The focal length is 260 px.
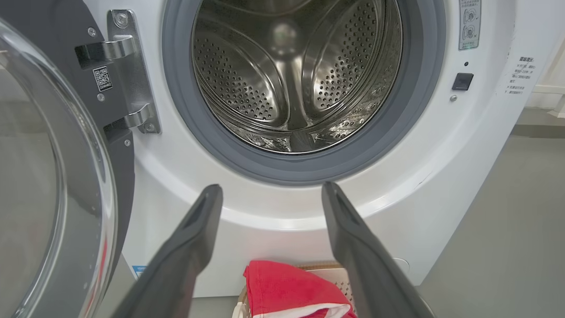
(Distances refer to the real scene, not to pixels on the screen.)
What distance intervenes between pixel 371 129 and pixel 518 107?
0.176m

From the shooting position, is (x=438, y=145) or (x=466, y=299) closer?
(x=438, y=145)

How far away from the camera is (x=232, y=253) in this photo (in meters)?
0.487

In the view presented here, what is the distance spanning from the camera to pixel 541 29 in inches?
10.01

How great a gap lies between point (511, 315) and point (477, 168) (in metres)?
0.530

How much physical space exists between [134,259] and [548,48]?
2.131ft

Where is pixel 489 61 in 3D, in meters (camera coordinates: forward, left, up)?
(0.287, -0.241, 0.114)

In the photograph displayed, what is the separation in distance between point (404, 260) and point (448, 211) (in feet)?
0.406

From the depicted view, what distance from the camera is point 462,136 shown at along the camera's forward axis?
0.344 m

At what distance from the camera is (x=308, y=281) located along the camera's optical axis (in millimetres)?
421

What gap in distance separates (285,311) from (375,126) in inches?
12.40

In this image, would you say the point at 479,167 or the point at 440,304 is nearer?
the point at 479,167

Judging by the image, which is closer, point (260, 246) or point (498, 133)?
point (498, 133)

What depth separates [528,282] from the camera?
681 millimetres

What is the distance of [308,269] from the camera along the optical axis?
1.538 feet

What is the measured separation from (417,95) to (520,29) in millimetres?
118

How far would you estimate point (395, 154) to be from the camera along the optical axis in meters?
0.372

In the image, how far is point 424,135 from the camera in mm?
353

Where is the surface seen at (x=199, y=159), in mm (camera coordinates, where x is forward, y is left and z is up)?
(378, 124, 0)

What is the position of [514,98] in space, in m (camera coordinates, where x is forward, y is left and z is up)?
(0.299, -0.282, 0.073)

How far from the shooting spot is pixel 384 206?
15.90 inches
